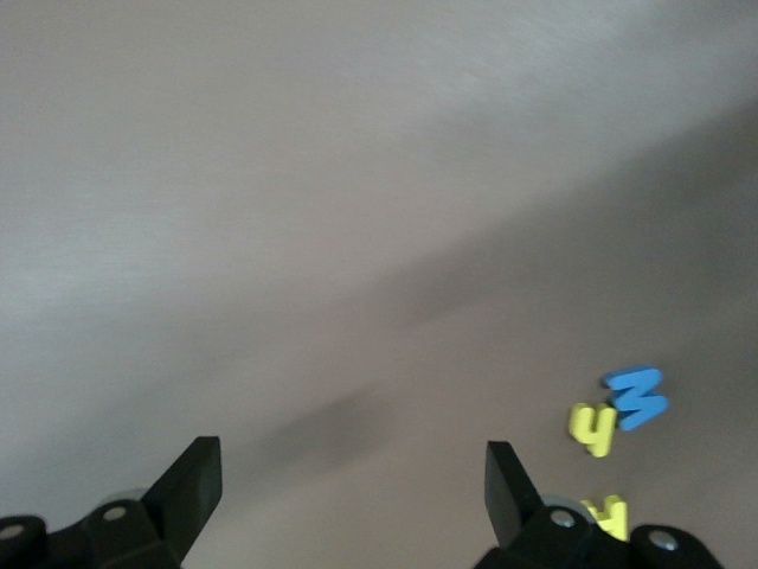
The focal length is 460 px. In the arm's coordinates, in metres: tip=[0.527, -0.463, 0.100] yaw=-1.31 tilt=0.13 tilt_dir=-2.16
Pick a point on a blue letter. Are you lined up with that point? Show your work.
Blue letter: pixel (638, 396)
Where the gripper would land: (349, 365)
Gap right in the picture ≈ 0.177 m
Gap up in the picture ≈ -0.029 m
Picture right, in the arm's axes = (cos(yaw), sin(yaw)) = (cos(-1.31), sin(-1.31)) = (0.258, -0.966)
Picture up, in the arm's axes = (-sin(yaw), cos(yaw)) = (0.966, 0.258)
Move = gap right * picture right + gap up * picture up = 0.177 * (0.258, -0.966) + (-0.029) * (0.966, 0.258) = (0.018, -0.178) m
New position = tip + move = (0.527, -0.463) + (0.018, -0.178) = (0.545, -0.641) m
Distance to move = sqrt(0.018^2 + (-0.178)^2) = 0.179 m
Lined up (within 0.02 m)? 0.179 >= 0.02, so no
